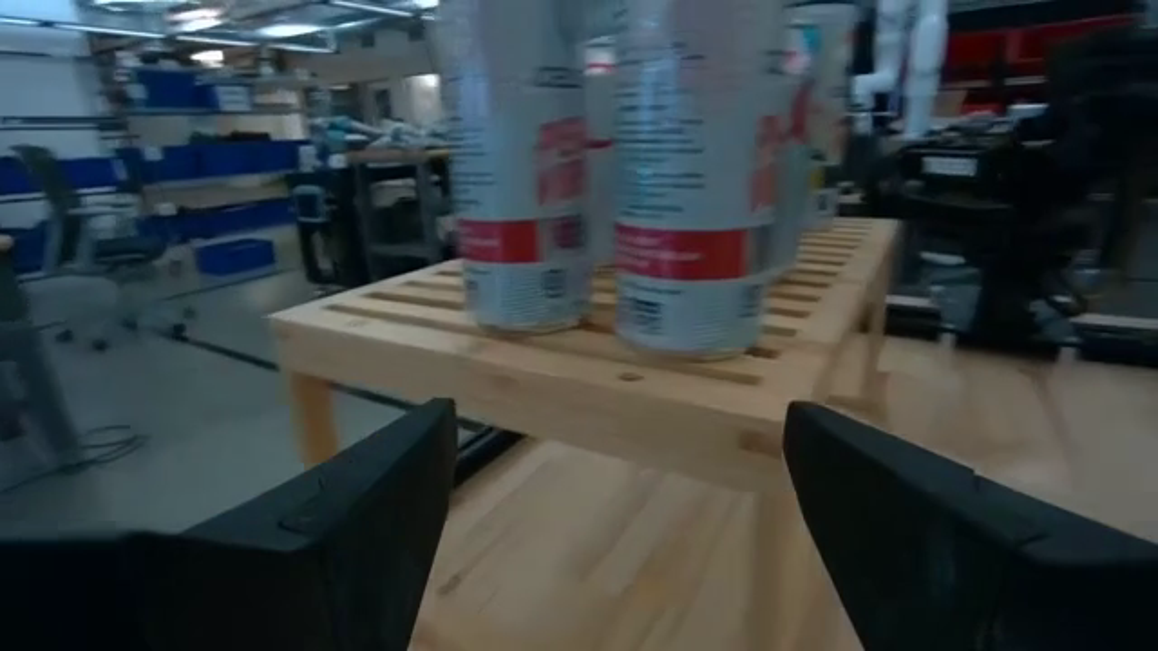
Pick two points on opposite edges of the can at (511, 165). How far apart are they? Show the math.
Physical span ≈ 5.2 cm
Edge pixels: (450, 168), (584, 163)
Span in pixels = √((584 − 450)² + (168 − 163)²) = 134 px
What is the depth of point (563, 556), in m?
0.355
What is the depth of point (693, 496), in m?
0.407
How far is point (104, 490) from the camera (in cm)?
200.3
